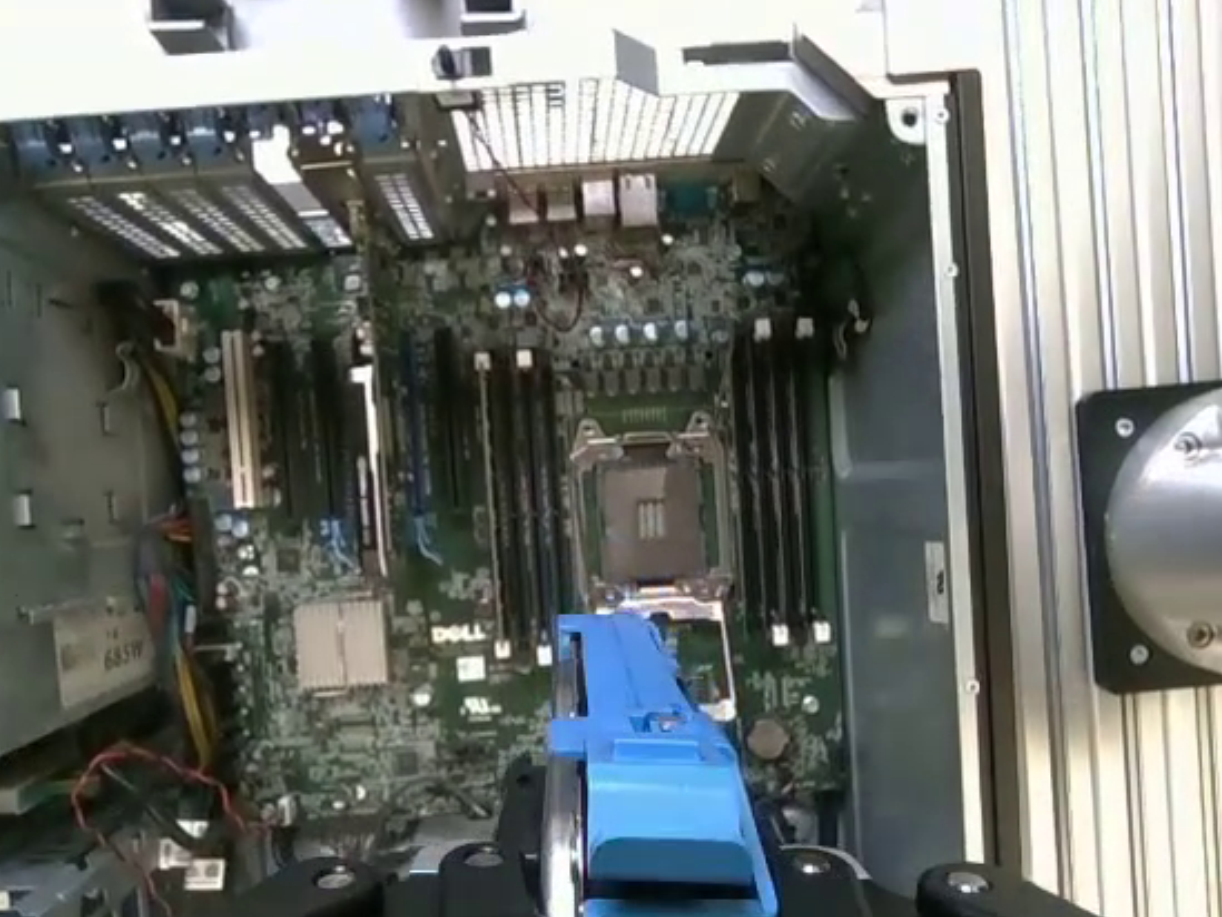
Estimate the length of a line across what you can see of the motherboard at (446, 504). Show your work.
True size ~ 32.0 cm
Edges: (192, 515), (830, 489)
Size in the image = sqrt((830 - 192)**2 + (515 - 489)**2) = 639 px
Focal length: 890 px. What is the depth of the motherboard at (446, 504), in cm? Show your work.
Depth = focal length * true size / size in the image = 890 * 32.0 / 639 = 44.6 cm
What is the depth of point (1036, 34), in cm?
45.0
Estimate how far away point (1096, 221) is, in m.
0.459
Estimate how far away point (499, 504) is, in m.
0.442
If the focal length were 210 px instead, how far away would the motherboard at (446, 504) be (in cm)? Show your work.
Depth = focal length * true size / size in the image = 210 * 32.0 / 639 = 10.5 cm
